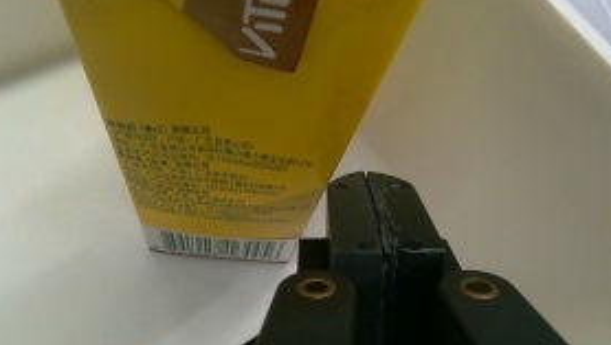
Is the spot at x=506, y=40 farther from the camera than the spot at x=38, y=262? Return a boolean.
False

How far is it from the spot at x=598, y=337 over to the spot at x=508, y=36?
0.072 meters

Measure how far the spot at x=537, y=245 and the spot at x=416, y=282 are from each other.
0.055 meters

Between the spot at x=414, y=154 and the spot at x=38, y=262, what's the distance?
0.112 meters

